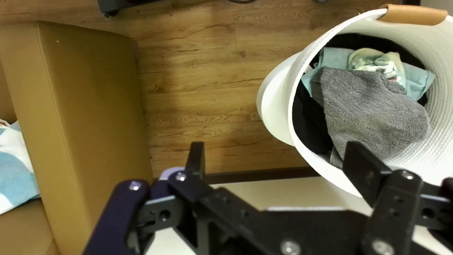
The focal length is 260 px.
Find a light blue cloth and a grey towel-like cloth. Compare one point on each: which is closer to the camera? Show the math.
Light blue cloth: pixel (334, 56), depth ≈ 64.5 cm
Grey towel-like cloth: pixel (375, 117), depth ≈ 56.9 cm
Depths: 56.9 < 64.5
Answer: grey towel-like cloth
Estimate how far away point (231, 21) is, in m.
1.215
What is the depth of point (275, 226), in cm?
7.7
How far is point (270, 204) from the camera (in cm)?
112.4
